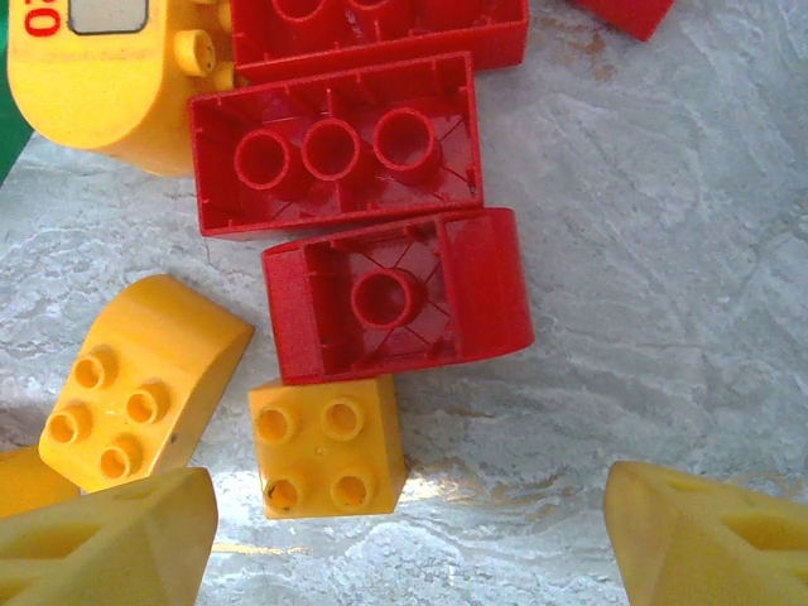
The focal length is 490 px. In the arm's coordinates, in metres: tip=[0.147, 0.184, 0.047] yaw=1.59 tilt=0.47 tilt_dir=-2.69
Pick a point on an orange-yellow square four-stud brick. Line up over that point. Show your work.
Orange-yellow square four-stud brick: pixel (328, 445)
Where the gripper would land: (438, 437)
Offset right in the image ≈ -0.023 m
Offset up in the image ≈ 0.002 m
Image right, in the arm's axes = (cos(yaw), sin(yaw)) = (cos(1.59), sin(1.59)) = (-0.019, 1.000)
Image up, in the arm's axes = (-sin(yaw), cos(yaw)) = (-1.000, -0.019)
Move = offset right × image right + offset up × image up = -0.023 × (-0.019, 1.000) + 0.002 × (-1.000, -0.019) = (-0.002, -0.023) m
Goal = tip + move = (0.147, 0.184) + (-0.002, -0.023) = (0.145, 0.161) m
Length of the move = √((-0.002)² + (-0.023)²) = 0.023 m
Lined up before moving (within 0.02 m)? 0.023 ≥ 0.02, so no
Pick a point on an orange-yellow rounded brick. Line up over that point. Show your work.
Orange-yellow rounded brick: pixel (139, 385)
Where the gripper would land: (438, 437)
Offset right in the image ≈ -0.071 m
Offset up in the image ≈ 0.016 m
Image right, in the arm's axes = (cos(yaw), sin(yaw)) = (cos(1.59), sin(1.59)) = (-0.019, 1.000)
Image up, in the arm's axes = (-sin(yaw), cos(yaw)) = (-1.000, -0.019)
Move = offset right × image right + offset up × image up = -0.071 × (-0.019, 1.000) + 0.016 × (-1.000, -0.019) = (-0.015, -0.071) m
Goal = tip + move = (0.147, 0.184) + (-0.015, -0.071) = (0.132, 0.113) m
Length of the move = √((-0.015)² + (-0.071)²) = 0.073 m
Lined up before moving (within 0.02 m)? 0.073 ≥ 0.02, so no
